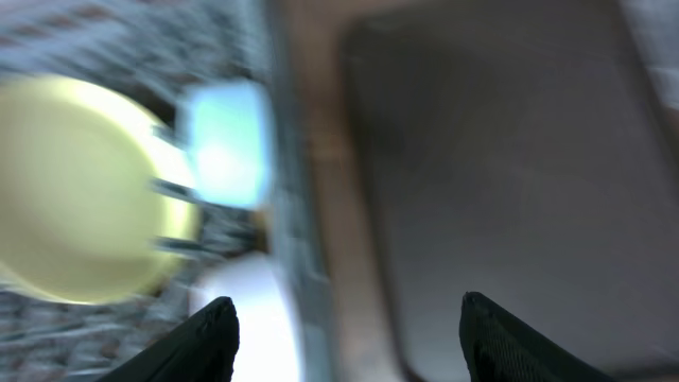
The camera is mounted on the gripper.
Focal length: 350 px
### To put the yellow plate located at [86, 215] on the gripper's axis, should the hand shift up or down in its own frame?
down

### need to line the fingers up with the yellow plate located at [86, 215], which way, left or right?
left

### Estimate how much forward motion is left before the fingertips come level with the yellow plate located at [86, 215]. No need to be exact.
0.19 metres

